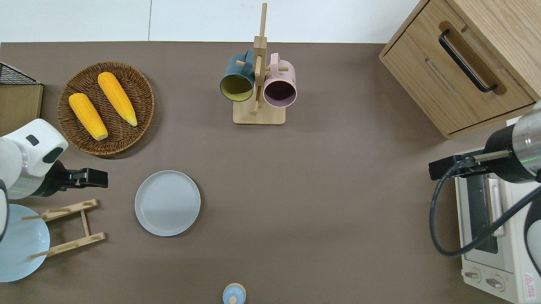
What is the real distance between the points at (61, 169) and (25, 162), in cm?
8.7
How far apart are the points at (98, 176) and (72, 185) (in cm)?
4.6
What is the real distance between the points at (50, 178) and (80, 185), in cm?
8.1
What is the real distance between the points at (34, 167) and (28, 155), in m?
0.02
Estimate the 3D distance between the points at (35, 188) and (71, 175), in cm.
8.3
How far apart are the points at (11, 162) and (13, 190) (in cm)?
4.6
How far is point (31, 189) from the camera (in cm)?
45.6
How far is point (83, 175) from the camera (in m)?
0.54
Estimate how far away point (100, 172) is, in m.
0.57
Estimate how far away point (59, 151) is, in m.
0.47
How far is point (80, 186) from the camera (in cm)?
56.4
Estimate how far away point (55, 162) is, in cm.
50.8
